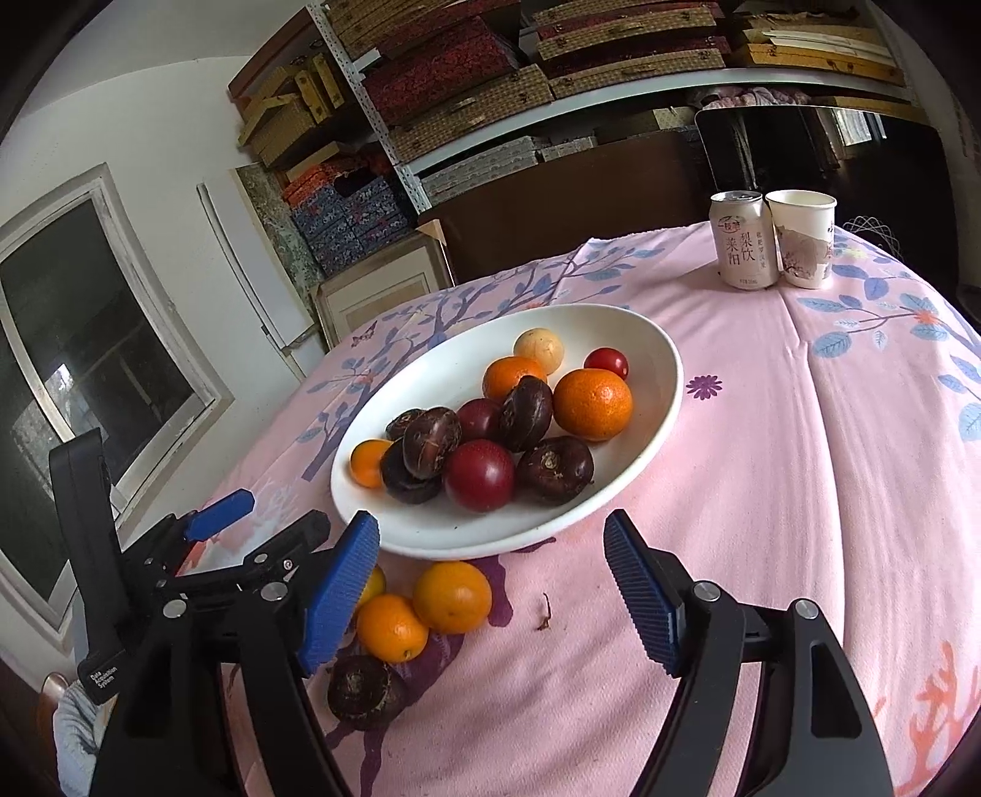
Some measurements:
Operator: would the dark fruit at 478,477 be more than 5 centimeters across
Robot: No
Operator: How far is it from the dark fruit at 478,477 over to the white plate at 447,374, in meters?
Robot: approx 0.178 meters
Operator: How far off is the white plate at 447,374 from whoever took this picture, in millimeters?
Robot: About 351 millimeters from the camera.
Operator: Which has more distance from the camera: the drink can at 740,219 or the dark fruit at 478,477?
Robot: I think the drink can.
